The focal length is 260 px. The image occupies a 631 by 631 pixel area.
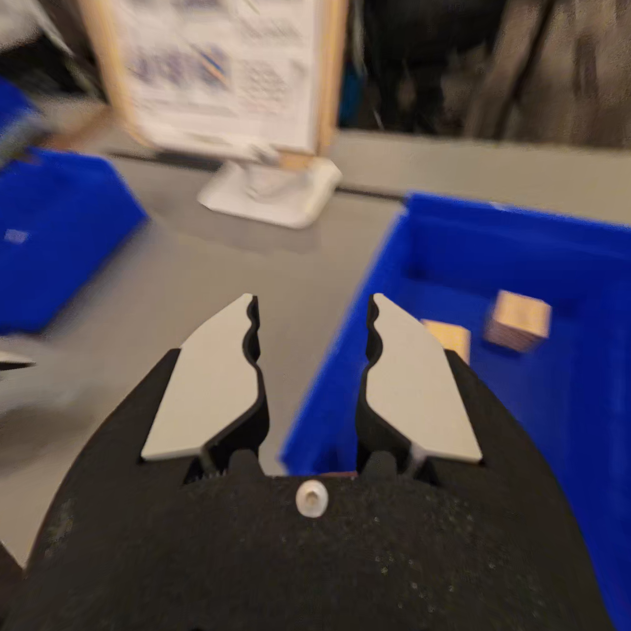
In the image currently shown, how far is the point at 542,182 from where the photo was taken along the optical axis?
393mm

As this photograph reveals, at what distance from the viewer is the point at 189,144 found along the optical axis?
33.6 cm

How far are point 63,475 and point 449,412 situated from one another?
15.95 inches

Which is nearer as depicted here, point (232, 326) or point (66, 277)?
point (232, 326)

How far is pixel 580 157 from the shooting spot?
40.7 centimetres

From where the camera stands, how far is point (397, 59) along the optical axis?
113.8 cm

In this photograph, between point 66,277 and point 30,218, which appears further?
point 30,218

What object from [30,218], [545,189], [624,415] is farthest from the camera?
[30,218]

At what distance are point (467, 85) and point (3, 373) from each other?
2.70 meters

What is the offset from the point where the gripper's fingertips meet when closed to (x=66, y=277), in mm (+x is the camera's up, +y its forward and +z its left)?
(49, 265, 384)

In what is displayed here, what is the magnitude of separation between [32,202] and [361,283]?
62.3 centimetres

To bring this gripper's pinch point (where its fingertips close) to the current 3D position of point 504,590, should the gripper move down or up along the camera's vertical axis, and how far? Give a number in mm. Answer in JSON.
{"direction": "down", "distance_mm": 50}

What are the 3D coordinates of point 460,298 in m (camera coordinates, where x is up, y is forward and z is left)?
(0.021, 0.320, -0.176)

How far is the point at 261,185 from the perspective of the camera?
478 millimetres

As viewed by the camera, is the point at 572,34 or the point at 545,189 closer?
the point at 545,189

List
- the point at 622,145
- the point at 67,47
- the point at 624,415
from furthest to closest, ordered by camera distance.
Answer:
1. the point at 622,145
2. the point at 67,47
3. the point at 624,415

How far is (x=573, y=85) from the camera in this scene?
1692 millimetres

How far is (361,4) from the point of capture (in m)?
1.09

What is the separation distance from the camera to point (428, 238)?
307mm

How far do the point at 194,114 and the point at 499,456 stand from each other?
0.43 meters

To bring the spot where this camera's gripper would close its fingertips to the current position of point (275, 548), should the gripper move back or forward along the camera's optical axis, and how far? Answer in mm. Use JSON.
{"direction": "back", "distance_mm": 100}

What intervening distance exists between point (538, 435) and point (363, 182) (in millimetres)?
419

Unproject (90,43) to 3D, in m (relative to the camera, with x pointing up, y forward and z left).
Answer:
(1.326, 1.292, 1.097)

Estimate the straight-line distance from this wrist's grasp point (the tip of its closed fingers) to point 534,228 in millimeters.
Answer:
242

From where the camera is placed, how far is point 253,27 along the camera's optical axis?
10.27 inches

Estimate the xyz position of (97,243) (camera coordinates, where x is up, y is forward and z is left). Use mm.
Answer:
(118, 436, 359)

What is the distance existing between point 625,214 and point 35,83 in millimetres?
1611
